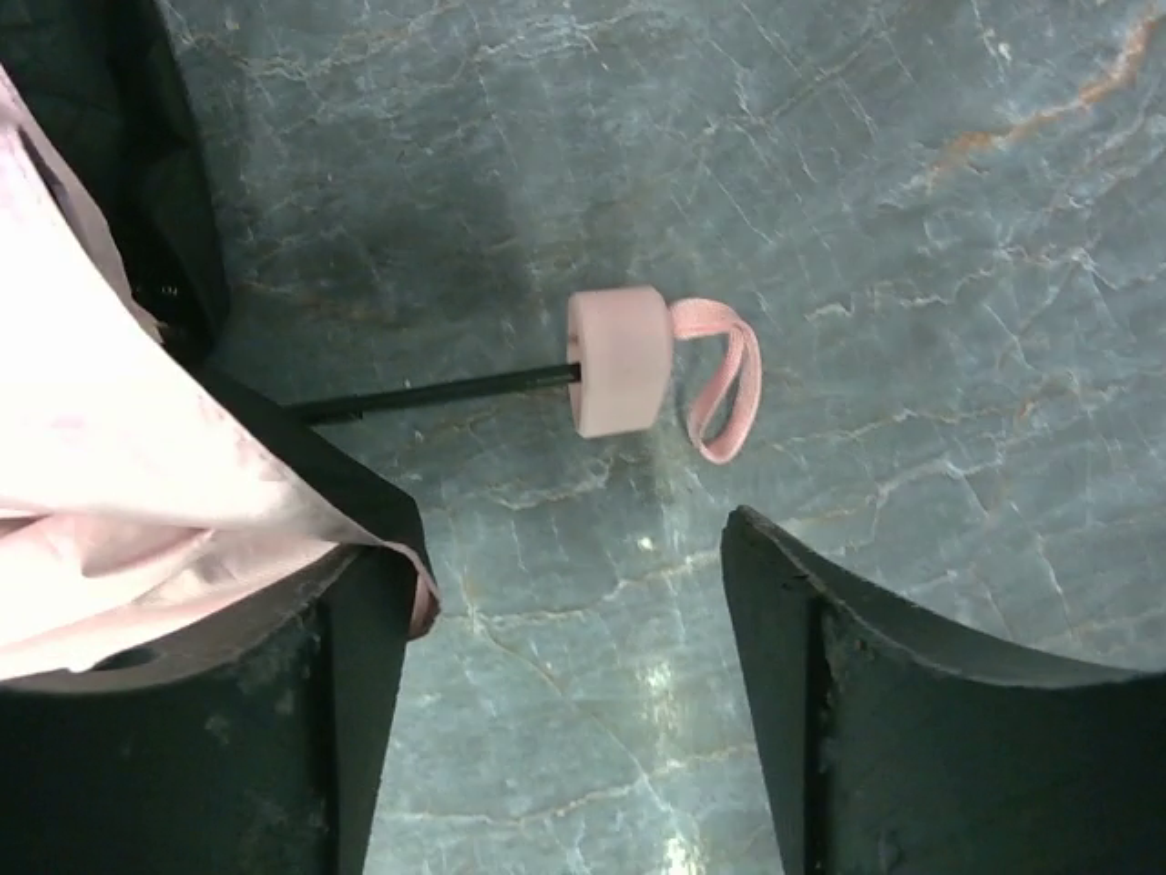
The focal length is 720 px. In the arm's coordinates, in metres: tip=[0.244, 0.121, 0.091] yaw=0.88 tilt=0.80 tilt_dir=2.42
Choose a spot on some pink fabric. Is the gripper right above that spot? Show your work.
Pink fabric: pixel (148, 514)
Spot straight below the gripper: (564, 473)
Gap right in the image ~ -0.077 m
Gap up in the image ~ 0.007 m, ignoring height (the point only appears below the landing spot because of the viewpoint)
Image right, in the arm's axes = (cos(yaw), sin(yaw)) = (cos(0.88), sin(0.88)) = (0.637, 0.771)
Image up, in the arm's axes = (-sin(yaw), cos(yaw)) = (-0.771, 0.637)
Move = gap right * image right + gap up * image up = -0.077 * (0.637, 0.771) + 0.007 * (-0.771, 0.637) = (-0.054, -0.055) m
Goal = tip + move = (0.244, 0.121) + (-0.054, -0.055) = (0.190, 0.066) m
Distance to move = sqrt((-0.054)**2 + (-0.055)**2) = 0.077 m
Lined up (within 0.02 m)? 0.077 >= 0.02, so no
